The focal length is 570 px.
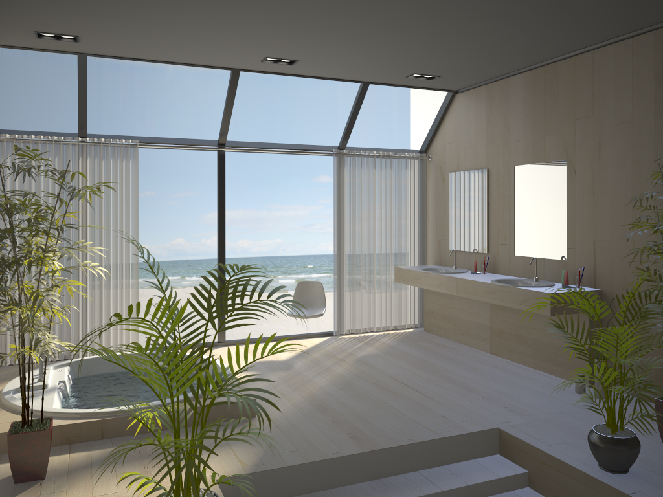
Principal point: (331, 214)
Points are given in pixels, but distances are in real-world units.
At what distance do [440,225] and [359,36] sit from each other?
2.91 metres

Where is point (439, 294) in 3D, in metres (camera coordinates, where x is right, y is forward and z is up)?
(1.22, 6.46, -0.91)

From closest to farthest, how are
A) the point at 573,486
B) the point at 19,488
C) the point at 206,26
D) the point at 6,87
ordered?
the point at 19,488
the point at 573,486
the point at 206,26
the point at 6,87

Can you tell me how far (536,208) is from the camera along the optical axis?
17.3 ft

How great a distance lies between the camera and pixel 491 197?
5.85 m

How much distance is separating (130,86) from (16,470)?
1383cm

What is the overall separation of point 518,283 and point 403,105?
12431 millimetres

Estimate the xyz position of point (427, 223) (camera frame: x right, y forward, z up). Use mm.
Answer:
(1163, 6933, -114)

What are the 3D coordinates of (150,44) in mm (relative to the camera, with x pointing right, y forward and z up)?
(-1459, 4620, 1370)

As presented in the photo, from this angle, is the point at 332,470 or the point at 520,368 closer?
the point at 332,470

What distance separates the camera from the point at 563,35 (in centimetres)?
441

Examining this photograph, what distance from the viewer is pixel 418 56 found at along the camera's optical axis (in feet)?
16.4

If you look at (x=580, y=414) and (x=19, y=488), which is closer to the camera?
(x=19, y=488)

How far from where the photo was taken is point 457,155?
638cm

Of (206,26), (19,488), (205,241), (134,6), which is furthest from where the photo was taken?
(205,241)

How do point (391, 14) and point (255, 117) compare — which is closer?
point (391, 14)

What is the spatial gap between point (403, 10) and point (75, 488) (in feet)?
11.2

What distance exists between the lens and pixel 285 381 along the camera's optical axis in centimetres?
474

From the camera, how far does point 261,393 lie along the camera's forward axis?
14.5ft

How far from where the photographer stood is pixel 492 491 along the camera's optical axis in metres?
3.35

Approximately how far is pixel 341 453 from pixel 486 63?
3.63 m

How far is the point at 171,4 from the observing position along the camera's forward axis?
3.75m

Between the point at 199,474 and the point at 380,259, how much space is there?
15.7 feet
